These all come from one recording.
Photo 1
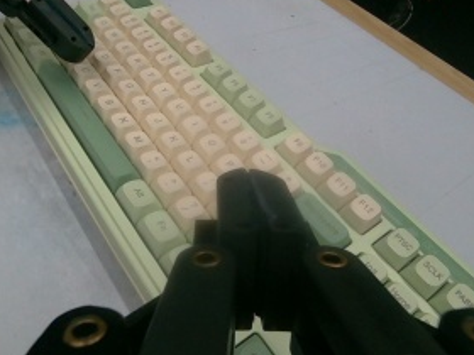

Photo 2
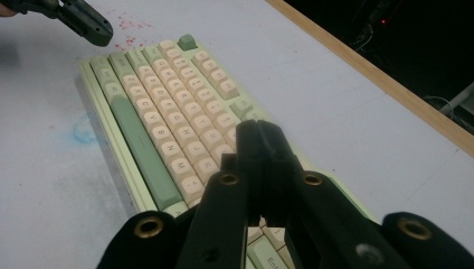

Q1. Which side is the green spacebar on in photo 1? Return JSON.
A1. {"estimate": "left"}

